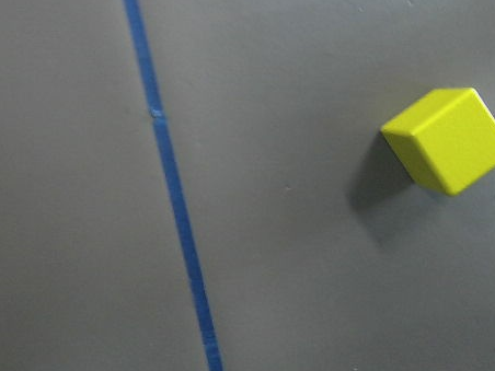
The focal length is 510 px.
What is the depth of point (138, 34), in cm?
34.6
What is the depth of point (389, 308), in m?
0.358
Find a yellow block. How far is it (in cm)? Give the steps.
Location: (446, 139)
Edges: (406, 169), (488, 111)
Apparent span = √((488 − 406)² + (169 − 111)²) = 100 px
True span ≈ 6.3 cm
Distance = focal length × true span / apparent span = 510 × 6.3 / 100 = 32.1 cm
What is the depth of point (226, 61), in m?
0.350
